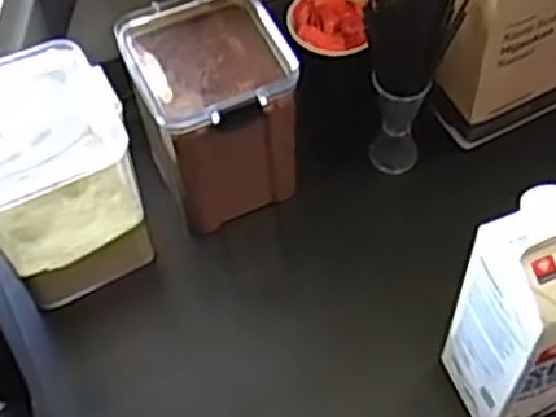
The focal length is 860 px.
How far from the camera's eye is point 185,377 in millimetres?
669

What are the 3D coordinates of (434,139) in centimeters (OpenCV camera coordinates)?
(14.1, -6.2, 76.7)

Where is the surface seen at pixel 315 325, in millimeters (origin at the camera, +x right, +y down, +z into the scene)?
(31, 94, 699)

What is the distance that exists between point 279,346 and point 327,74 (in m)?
0.234

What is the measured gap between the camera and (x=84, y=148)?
2.298 feet

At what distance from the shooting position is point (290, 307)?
708 mm

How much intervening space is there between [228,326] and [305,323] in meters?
0.060

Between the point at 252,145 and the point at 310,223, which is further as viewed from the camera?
the point at 310,223

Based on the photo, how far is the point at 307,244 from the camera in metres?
0.723

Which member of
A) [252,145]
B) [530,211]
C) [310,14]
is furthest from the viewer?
[310,14]

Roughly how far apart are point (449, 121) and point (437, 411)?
0.254 meters

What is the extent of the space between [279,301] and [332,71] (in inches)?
7.91

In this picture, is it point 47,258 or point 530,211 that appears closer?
point 530,211

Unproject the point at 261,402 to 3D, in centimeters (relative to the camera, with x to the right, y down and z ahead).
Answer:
(-1.1, 14.6, 66.8)

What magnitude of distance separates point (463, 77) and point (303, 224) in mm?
182

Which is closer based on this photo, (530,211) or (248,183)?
(530,211)

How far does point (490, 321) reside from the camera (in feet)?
1.707

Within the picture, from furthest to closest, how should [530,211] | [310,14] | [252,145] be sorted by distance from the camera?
[310,14], [252,145], [530,211]

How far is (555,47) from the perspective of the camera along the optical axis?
679mm

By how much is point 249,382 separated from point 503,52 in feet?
1.053

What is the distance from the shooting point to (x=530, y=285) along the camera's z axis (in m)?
0.453

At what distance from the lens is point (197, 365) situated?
2.213 feet

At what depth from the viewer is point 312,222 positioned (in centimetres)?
72.9
